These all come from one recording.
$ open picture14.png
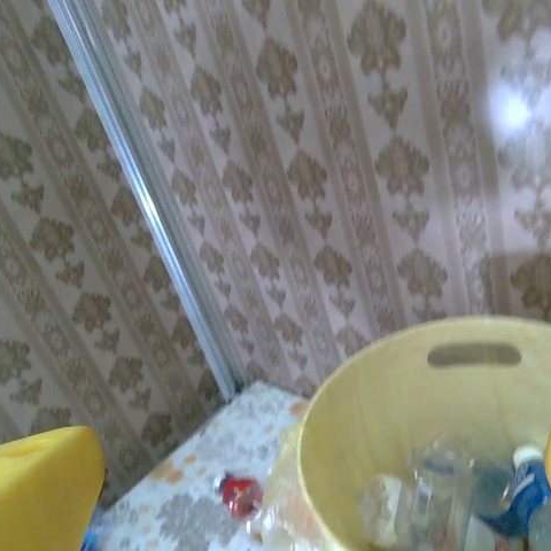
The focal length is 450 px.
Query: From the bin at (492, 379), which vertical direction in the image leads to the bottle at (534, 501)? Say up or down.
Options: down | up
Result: down
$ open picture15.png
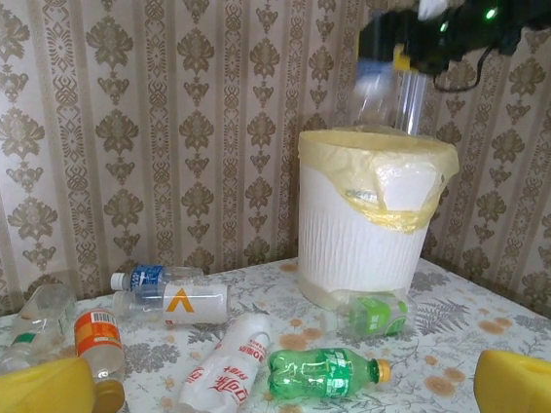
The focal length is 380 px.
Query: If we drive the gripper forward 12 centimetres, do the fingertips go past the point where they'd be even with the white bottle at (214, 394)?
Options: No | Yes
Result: No
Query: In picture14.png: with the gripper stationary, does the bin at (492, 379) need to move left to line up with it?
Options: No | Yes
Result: Yes
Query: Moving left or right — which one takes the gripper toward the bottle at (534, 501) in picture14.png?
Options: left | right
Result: right
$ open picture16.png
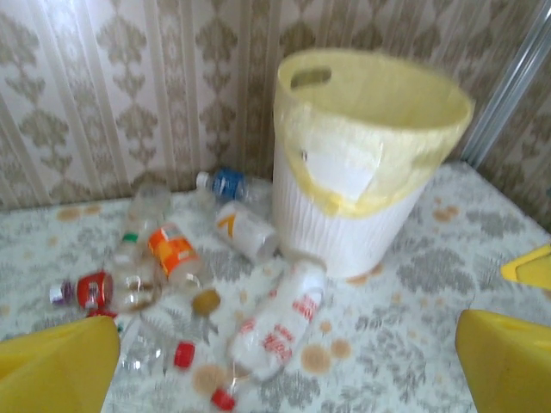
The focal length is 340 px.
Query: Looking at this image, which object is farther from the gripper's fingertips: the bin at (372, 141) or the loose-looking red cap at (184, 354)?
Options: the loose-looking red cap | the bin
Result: the loose-looking red cap
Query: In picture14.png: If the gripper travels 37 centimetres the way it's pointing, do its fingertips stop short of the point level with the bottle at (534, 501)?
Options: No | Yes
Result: No
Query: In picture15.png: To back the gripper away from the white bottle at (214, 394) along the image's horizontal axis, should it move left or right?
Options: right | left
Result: right
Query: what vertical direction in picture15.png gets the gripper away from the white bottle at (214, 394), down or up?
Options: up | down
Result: up
